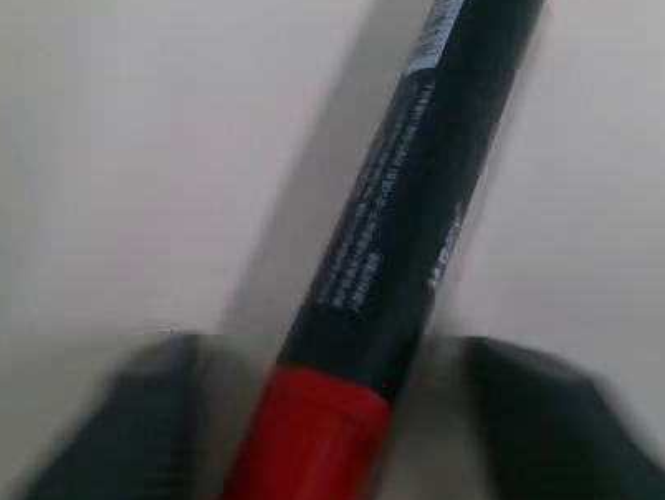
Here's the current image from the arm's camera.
Q1. Of the spot at pixel (475, 40) and the spot at pixel (511, 384), which one is farther from the camera?
A1. the spot at pixel (475, 40)

Q2. Estimate the extra distance from the camera to the spot at pixel (487, 254) compared with the spot at pixel (498, 393).
A2. 1.0 in

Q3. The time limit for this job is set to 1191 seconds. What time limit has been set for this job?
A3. The time limit is 1191 seconds.

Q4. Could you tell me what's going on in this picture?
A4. A black marker with a red end lies diagonally on a pale surface, with small light-coloured printing and part of a barcode label on its barrel. Two blurry dark gripper fingers show at the bottom of the view, one on each side of the marker.

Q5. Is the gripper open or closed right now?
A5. Open, fingers apart

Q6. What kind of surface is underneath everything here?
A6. It is a plain, smooth-looking, pale greyish-white surface.

